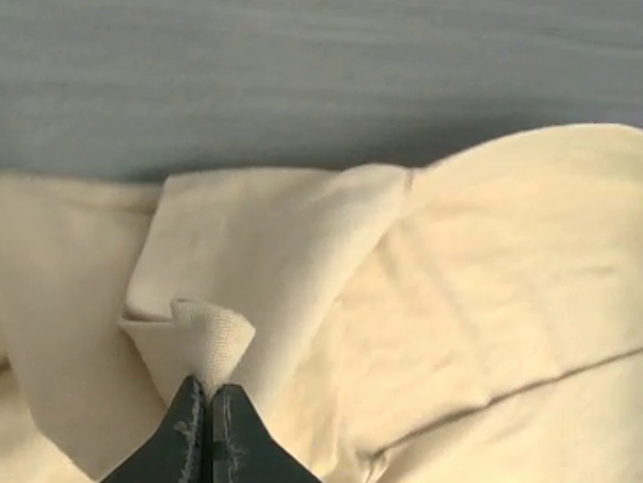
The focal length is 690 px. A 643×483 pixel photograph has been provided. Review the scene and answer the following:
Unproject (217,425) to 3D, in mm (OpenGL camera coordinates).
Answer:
(-18, -31, -114)

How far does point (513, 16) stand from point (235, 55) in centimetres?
18.2

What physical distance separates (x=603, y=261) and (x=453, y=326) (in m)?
0.134

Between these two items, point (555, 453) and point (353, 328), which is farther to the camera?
point (555, 453)

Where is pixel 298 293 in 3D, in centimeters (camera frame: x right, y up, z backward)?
(-0.9, -2.0, -26.7)

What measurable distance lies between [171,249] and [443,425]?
0.188m

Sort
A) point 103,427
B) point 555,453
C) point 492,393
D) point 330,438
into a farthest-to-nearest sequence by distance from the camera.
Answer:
point 555,453 → point 492,393 → point 330,438 → point 103,427

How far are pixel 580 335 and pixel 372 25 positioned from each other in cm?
23.3

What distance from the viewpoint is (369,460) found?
34.6 centimetres

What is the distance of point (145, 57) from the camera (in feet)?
0.915

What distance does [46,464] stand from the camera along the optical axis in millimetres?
233

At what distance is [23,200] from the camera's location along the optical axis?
0.805 ft

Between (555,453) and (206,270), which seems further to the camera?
(555,453)

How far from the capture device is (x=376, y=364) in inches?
13.75

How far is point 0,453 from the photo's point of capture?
0.737ft

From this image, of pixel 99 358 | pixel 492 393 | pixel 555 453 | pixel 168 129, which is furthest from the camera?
pixel 555 453

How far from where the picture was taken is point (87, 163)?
10.37 inches

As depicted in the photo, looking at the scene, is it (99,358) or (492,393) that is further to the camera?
(492,393)

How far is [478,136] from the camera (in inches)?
15.48

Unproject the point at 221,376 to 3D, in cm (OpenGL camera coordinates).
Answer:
(-2.2, -2.9, -14.7)

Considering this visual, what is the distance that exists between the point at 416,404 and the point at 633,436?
0.201 m

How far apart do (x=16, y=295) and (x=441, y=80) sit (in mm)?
244

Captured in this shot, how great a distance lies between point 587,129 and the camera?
0.396 metres
